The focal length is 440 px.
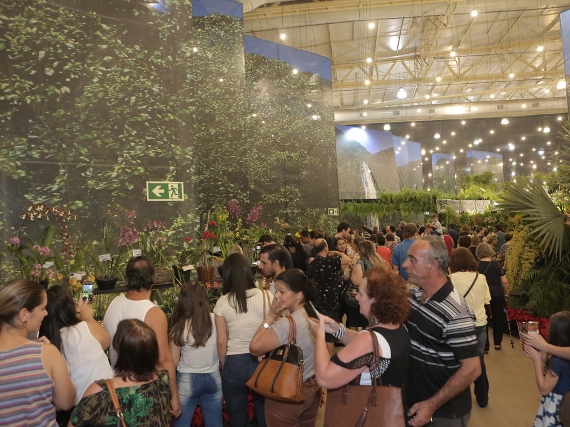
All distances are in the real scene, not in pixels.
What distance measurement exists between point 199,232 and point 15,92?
8.09 ft

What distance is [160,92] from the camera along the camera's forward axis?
5.34 metres

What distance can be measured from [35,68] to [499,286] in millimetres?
5725

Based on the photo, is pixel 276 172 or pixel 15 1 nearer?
pixel 15 1

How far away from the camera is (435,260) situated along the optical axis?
213 centimetres

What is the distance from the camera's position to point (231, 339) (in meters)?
2.70

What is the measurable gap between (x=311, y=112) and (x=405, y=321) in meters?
9.59

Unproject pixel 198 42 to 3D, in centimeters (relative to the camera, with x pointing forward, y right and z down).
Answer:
(800, -156, -307)

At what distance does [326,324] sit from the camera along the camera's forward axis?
7.00 feet

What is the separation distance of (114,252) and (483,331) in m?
3.77

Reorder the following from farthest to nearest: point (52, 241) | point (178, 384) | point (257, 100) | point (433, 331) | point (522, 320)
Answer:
point (257, 100) > point (522, 320) > point (52, 241) > point (178, 384) > point (433, 331)

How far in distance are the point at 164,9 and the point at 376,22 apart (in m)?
9.47

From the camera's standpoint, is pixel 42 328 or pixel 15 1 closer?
pixel 42 328

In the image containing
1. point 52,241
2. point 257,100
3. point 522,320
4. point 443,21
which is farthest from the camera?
point 443,21

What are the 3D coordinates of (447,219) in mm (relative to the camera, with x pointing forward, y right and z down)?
(14620, 5436, 188)

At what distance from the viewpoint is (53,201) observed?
4667 mm

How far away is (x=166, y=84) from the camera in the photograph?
17.7ft

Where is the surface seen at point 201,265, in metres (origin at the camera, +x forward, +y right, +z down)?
(4.78, -0.90, 0.56)

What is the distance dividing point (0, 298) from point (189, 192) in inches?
140

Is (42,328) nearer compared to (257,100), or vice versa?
(42,328)

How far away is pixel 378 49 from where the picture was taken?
51.5 feet

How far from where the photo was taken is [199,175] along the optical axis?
7972mm

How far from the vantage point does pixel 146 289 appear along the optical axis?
2.63 m
